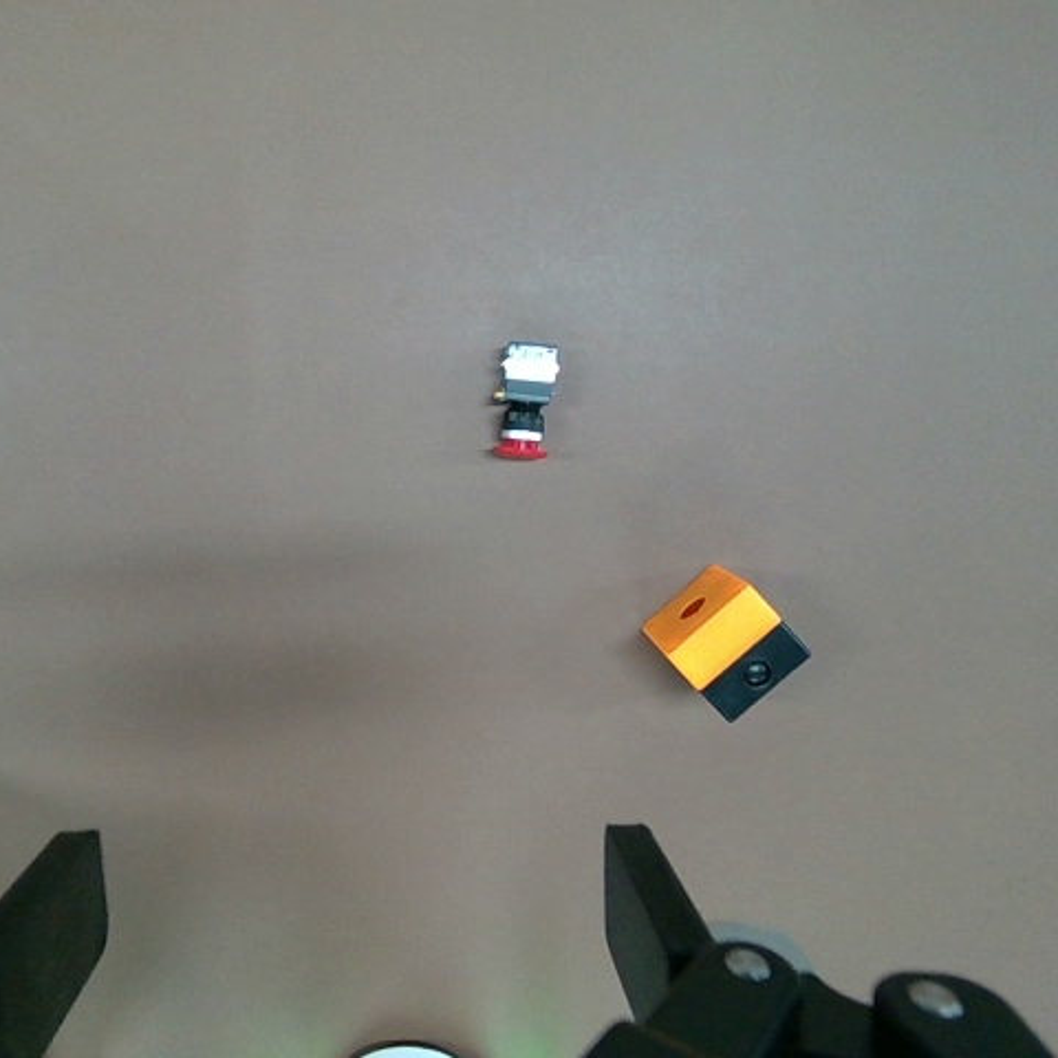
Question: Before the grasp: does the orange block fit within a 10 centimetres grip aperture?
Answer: yes

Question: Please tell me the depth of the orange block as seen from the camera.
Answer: 55 centimetres

